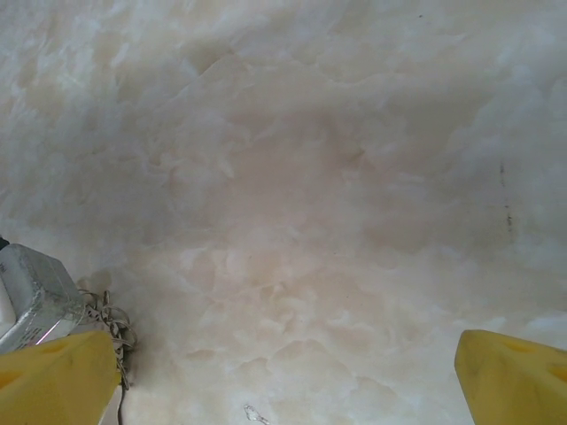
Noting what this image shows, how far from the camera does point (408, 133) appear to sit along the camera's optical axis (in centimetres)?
18.4

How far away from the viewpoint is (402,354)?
0.544 ft

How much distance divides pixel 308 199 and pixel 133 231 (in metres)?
0.14

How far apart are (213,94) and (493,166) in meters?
0.18

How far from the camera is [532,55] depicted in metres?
0.16

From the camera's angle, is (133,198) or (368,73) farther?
(133,198)

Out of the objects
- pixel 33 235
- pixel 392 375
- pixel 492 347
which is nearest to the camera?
pixel 492 347

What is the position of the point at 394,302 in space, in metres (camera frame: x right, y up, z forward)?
(0.055, -0.043, 0.172)

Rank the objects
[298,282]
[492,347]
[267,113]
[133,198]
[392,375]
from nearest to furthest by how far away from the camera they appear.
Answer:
[492,347], [392,375], [298,282], [267,113], [133,198]

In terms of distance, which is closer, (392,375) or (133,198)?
(392,375)

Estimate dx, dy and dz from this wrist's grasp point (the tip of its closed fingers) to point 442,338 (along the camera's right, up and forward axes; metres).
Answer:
(0.073, -0.021, 0.066)

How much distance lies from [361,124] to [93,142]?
239 mm

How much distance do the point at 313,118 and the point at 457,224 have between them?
0.10 m

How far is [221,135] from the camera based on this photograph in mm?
241

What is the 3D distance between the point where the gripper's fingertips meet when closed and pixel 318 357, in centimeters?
10.0

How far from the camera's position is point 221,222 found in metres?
0.23

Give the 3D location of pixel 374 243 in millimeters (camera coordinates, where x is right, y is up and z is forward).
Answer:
(47, -14, 181)

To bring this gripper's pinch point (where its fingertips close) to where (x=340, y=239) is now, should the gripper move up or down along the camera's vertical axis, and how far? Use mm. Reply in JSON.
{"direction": "up", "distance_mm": 23}

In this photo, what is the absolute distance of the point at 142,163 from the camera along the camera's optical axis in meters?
0.27

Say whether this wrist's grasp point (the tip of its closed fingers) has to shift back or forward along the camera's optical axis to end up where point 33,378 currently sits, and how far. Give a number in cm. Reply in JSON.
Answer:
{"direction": "back", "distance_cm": 2.7}

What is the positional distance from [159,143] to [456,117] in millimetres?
205

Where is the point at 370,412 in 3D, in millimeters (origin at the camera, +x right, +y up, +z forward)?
(42, -95, 167)

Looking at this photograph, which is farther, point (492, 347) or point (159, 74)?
point (159, 74)

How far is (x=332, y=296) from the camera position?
0.19 meters

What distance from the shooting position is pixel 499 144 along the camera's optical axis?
16.4 cm

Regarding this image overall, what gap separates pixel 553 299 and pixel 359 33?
17.2 cm

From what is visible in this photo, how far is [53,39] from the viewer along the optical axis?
0.37m
